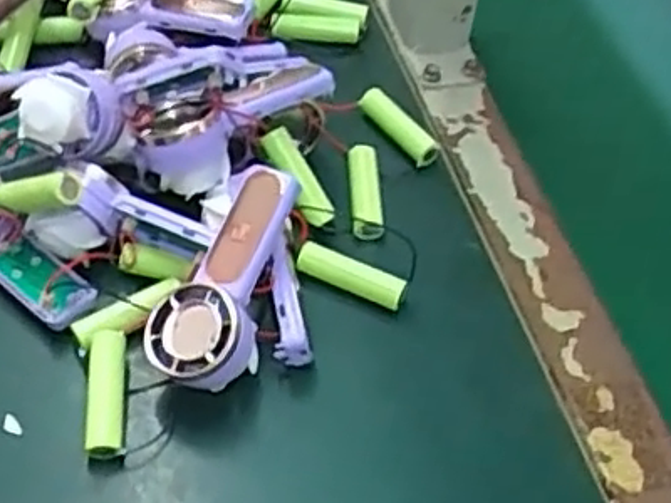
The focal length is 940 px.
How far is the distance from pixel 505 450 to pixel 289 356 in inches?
3.84

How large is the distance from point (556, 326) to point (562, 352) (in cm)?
1.5

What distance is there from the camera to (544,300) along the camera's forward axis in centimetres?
43.9

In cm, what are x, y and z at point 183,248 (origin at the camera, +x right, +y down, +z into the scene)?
(-6.7, -0.1, 41.9)

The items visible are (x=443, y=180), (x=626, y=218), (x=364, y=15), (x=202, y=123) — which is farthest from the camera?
(x=626, y=218)

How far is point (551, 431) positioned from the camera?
39.7 centimetres

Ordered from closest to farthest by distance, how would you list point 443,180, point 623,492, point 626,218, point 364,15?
point 623,492 < point 443,180 < point 364,15 < point 626,218

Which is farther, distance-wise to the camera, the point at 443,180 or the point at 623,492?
the point at 443,180

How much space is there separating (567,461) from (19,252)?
255mm

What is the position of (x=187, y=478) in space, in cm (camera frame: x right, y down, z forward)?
(-5.9, 9.0, 37.7)

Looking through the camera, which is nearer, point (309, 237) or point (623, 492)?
point (623, 492)

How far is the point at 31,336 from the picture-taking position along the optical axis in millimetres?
406

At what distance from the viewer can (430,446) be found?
388mm

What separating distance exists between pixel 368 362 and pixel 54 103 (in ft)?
0.575

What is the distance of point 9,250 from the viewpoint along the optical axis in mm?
423

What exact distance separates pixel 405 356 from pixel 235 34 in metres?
0.200

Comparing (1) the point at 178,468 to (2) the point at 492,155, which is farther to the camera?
(2) the point at 492,155

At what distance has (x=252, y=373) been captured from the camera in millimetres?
395

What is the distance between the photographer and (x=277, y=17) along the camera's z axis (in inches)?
21.37

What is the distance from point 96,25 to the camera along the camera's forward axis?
501 mm

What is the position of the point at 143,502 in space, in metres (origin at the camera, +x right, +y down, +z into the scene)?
(-0.074, 0.097, 0.366)

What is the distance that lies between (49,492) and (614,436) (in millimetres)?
229

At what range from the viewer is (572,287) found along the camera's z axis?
44.0cm
